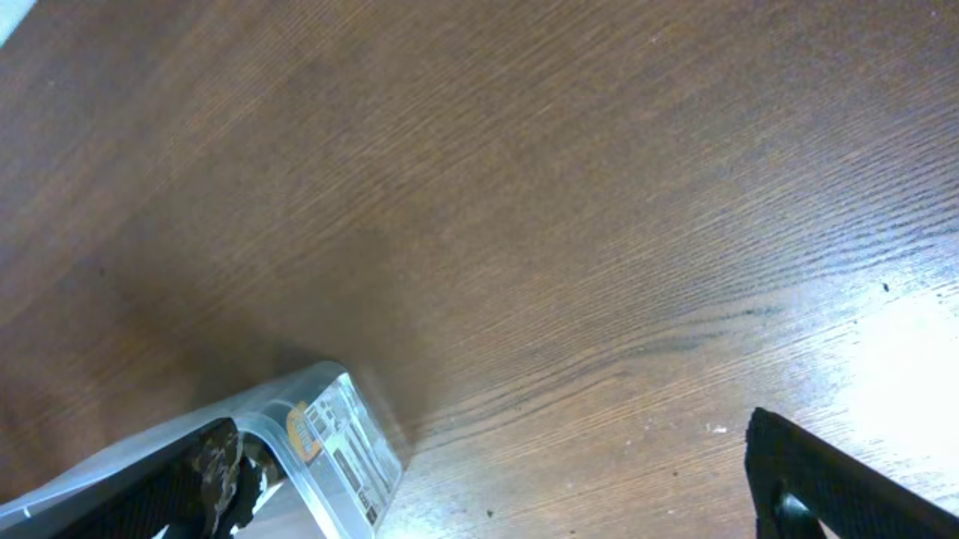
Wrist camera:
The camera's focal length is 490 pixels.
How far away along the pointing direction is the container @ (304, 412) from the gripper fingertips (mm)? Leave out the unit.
164

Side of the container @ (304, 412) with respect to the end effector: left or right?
left

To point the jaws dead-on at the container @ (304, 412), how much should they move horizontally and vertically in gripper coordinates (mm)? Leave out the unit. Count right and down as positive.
-107, 135

